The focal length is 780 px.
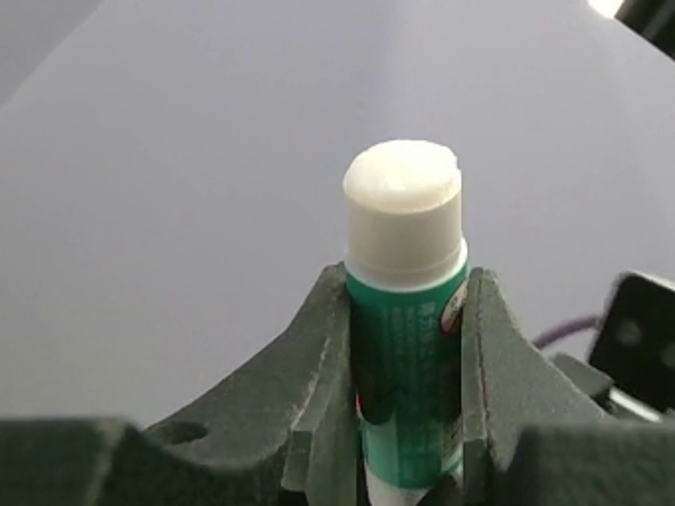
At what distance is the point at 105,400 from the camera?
868mm

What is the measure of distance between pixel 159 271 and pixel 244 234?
3.91 inches

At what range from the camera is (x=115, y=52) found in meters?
0.914

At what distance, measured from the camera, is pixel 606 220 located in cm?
80.3

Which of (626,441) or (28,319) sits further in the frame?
(28,319)

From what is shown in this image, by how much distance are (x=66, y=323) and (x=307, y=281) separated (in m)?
0.262

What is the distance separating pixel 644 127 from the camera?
805 millimetres

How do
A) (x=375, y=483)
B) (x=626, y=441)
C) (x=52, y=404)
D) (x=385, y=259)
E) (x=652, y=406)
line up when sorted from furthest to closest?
1. (x=52, y=404)
2. (x=652, y=406)
3. (x=375, y=483)
4. (x=385, y=259)
5. (x=626, y=441)

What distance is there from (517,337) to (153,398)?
2.612 ft

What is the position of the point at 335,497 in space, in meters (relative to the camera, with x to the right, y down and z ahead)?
(0.000, 0.026, 0.087)

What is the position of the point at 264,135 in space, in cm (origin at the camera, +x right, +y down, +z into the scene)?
(-7.9, -13.1, 87.4)

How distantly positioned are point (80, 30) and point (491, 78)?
18.82 inches

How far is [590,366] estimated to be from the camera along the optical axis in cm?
28.2

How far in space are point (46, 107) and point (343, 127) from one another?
340 mm

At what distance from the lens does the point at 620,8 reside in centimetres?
299.5

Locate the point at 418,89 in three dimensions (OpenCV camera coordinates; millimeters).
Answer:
(90, -182, 851)

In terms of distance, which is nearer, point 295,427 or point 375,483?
point 295,427

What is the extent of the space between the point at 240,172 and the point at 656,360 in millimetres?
659

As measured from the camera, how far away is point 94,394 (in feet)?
2.857

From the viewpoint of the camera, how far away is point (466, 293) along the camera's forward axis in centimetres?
12.6

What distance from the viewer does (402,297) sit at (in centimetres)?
12.0

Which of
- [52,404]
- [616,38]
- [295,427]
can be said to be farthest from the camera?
[52,404]

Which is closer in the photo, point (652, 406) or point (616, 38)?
point (652, 406)
